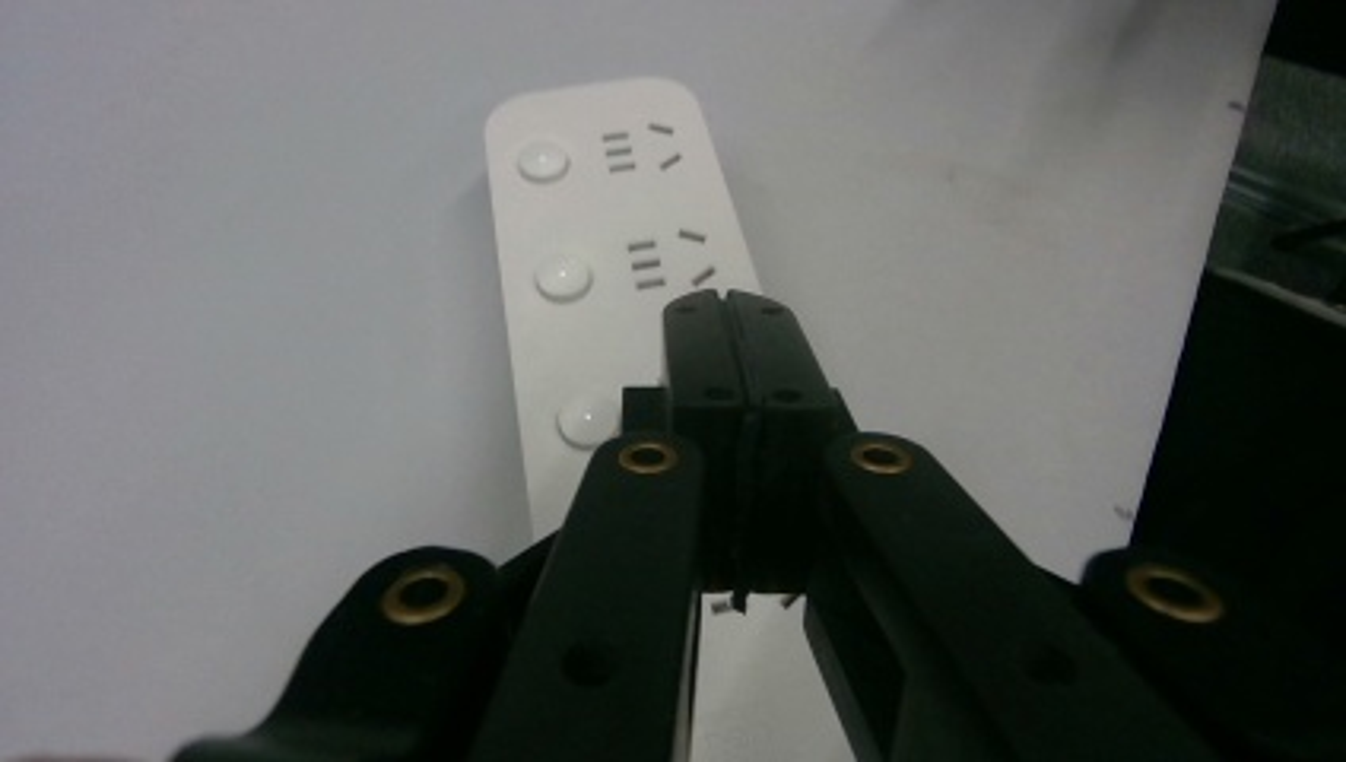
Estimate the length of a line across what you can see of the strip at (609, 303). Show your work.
Real size ≈ 6.7 cm
Edges: (504, 317), (756, 285)
Size in the image = √((756 - 504)² + (317 - 285)²) = 254 px
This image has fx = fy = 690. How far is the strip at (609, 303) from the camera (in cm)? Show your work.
Distance from the camera = focal length × real size / size in the image = 690 × 6.7 / 254 = 18.2 cm
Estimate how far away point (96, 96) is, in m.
0.27
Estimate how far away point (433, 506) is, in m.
0.19
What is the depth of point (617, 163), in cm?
20.4
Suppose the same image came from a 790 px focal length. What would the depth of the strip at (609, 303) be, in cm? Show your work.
Distance from the camera = focal length × real size / size in the image = 790 × 6.7 / 254 = 20.8 cm
